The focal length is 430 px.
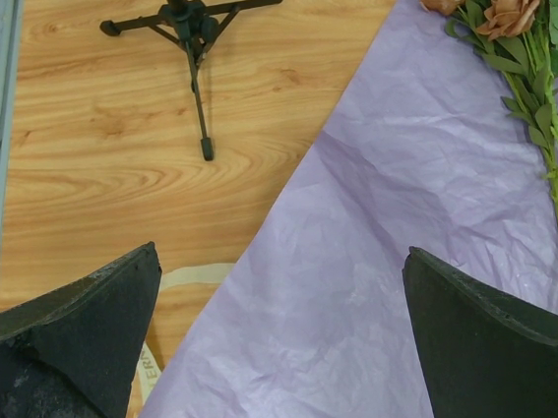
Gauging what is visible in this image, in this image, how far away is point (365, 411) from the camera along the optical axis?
29.5cm

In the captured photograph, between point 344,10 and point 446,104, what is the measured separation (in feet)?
0.473

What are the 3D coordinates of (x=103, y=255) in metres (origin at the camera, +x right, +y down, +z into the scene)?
(-0.160, 0.042, 0.390)

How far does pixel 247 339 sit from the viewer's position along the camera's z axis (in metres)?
0.300

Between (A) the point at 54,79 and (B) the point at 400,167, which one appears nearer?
(B) the point at 400,167

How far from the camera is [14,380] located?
0.069m

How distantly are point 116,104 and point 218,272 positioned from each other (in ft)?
0.662

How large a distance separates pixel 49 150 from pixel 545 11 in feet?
1.548

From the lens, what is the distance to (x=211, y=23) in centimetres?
36.5

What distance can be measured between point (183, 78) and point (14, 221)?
0.213m

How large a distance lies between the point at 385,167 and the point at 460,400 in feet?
0.985

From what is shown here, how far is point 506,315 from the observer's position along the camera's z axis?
0.087 metres

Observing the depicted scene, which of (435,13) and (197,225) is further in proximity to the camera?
(435,13)

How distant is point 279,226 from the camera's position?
328 millimetres

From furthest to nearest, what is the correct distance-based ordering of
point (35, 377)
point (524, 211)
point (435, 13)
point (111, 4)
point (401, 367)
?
point (111, 4) > point (435, 13) > point (524, 211) > point (401, 367) > point (35, 377)

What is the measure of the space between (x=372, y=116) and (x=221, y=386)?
26.7 cm

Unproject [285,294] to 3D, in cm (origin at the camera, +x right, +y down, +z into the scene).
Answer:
(0.5, 6.3, 31.3)

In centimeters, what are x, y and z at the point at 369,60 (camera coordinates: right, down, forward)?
(8.9, -14.6, 41.6)

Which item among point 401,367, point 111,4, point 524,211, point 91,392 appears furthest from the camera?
point 111,4

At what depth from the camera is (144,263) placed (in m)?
0.133

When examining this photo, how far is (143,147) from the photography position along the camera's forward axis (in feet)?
1.356

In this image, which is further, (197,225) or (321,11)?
(321,11)

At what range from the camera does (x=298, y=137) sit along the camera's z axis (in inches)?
15.90
